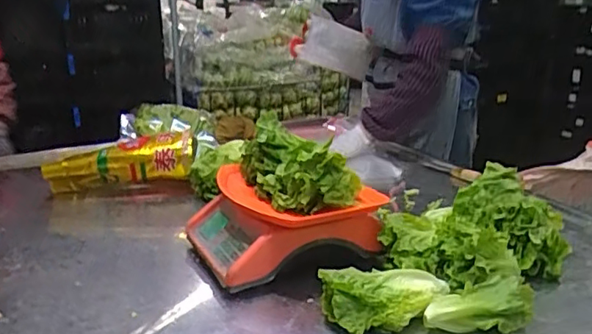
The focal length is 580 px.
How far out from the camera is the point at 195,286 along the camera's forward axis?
3.087 feet

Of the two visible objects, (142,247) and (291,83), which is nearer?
(142,247)

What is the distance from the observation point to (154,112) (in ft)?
5.406

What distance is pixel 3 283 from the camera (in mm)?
975

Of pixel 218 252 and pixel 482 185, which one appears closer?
pixel 218 252

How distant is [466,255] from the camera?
2.972 ft

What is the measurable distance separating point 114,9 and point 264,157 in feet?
5.254

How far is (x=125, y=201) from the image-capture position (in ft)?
4.351

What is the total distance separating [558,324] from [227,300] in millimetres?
485

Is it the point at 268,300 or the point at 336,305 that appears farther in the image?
the point at 268,300

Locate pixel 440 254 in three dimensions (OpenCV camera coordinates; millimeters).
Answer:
(231, 139, 931)

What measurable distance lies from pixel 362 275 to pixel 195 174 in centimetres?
58.5

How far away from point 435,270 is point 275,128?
1.152 ft

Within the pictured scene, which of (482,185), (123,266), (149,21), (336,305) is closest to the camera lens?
(336,305)

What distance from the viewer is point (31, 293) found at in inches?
37.15

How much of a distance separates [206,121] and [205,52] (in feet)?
2.917

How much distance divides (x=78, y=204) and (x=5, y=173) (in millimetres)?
402

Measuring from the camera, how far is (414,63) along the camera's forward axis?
4.726 feet

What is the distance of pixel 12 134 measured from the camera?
1898mm

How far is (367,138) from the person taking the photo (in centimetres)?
161.0

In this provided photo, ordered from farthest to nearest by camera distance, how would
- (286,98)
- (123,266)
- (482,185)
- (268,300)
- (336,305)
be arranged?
(286,98) > (482,185) > (123,266) > (268,300) > (336,305)

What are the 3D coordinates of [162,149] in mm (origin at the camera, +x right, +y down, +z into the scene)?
(-299, -39, 1307)

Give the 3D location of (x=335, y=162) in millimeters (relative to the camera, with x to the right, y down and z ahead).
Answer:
(60, -7, 887)
